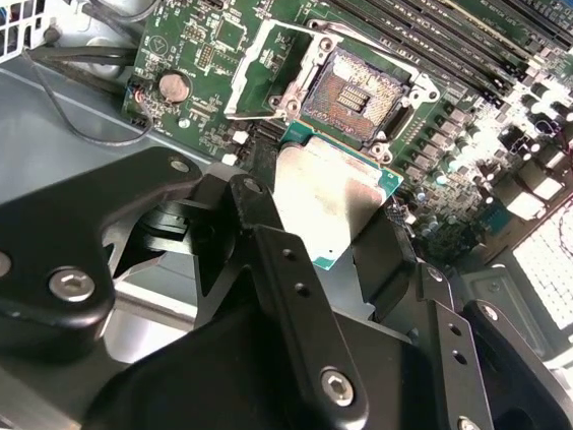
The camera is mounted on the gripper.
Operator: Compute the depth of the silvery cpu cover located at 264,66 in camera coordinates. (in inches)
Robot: approximately 10.6 in
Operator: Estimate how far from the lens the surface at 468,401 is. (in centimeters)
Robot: approximately 7.5 cm
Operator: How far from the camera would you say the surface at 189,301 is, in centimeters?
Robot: approximately 19.4 cm
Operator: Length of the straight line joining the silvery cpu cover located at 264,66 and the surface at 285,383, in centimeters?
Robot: approximately 24.1 cm
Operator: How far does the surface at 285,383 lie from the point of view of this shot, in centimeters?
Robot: approximately 6.6 cm
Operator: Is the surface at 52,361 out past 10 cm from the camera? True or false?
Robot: false
